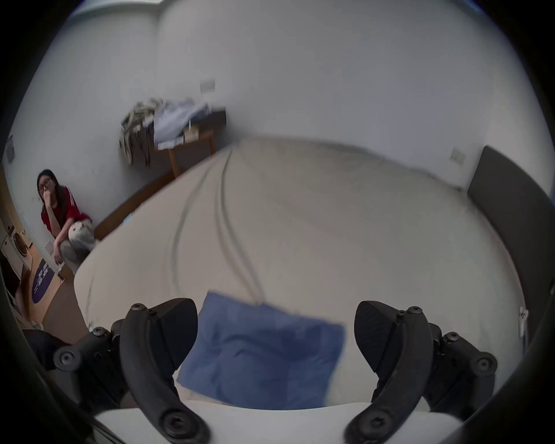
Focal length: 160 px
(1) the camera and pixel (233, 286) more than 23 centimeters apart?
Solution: Yes
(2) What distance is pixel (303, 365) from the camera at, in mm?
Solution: Approx. 200 millimeters
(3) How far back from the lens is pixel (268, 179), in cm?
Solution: Approx. 64 centimeters
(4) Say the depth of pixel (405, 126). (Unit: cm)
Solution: Approx. 79 centimeters
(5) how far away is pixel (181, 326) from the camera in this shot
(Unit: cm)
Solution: Approx. 7 centimeters
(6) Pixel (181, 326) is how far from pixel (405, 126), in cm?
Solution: Approx. 140 centimeters
